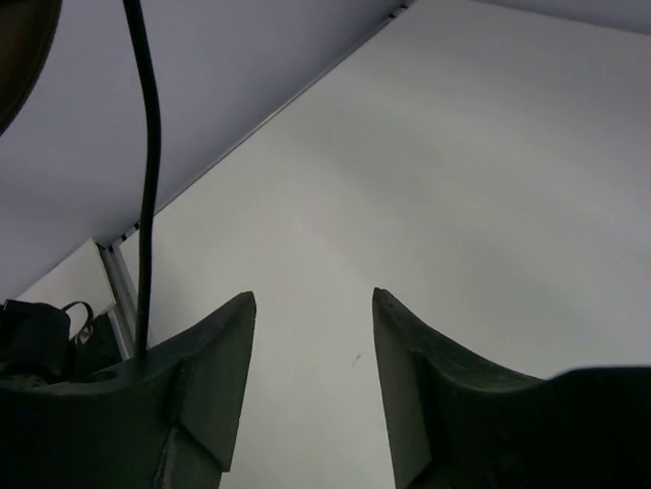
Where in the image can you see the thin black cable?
[153,153]

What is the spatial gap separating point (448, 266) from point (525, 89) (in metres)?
0.265

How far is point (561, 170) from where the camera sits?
0.417m

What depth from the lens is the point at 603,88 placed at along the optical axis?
452 mm

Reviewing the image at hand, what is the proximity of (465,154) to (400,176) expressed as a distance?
0.081 meters

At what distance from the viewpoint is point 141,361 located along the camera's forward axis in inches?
3.35

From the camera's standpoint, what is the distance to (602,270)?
350 mm

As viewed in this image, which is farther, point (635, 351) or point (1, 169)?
point (1, 169)

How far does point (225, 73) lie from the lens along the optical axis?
66.0 cm

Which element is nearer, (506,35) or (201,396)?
(201,396)

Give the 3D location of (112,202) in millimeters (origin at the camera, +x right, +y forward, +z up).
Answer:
(-365, 677, 77)

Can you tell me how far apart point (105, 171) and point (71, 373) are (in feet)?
1.108

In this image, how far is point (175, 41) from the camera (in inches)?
23.51

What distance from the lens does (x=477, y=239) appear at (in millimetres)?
413

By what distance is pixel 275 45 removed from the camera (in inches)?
26.69

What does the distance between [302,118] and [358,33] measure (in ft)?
0.775

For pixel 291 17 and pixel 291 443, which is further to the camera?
pixel 291 17

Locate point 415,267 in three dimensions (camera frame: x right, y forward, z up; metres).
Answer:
(0.093, 0.424, -0.021)
